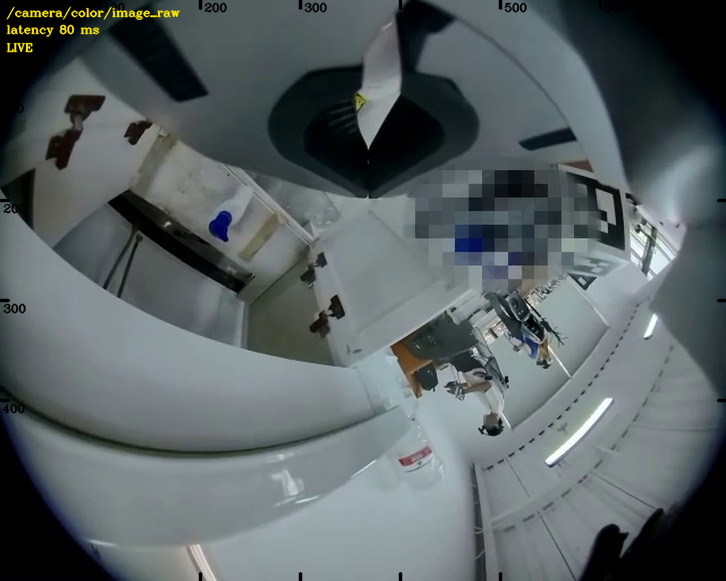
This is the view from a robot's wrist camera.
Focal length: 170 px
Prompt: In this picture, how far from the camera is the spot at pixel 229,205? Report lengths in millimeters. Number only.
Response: 293

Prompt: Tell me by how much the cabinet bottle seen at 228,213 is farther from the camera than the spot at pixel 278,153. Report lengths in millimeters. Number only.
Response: 236

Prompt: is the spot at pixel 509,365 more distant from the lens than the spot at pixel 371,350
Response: yep

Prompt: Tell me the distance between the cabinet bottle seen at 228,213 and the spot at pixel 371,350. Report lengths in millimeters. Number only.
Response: 395

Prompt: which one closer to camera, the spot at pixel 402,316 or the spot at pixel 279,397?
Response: spot at pixel 279,397

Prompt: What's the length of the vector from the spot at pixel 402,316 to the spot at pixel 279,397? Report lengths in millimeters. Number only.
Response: 225

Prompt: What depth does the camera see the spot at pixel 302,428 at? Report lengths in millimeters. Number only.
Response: 133

